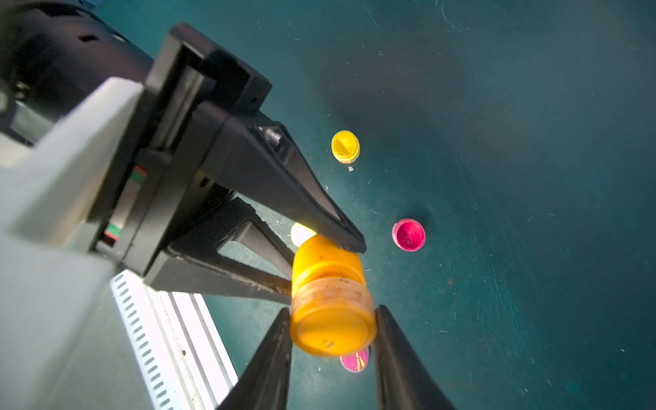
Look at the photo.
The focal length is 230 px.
### Am I right that the lid is wider than 0.02 m? Answer yes or no.
Yes.

### Kindly provide the distance between the orange paint jar at (x=326, y=259) and the lid at (x=333, y=333). Round it.
0.03 m.

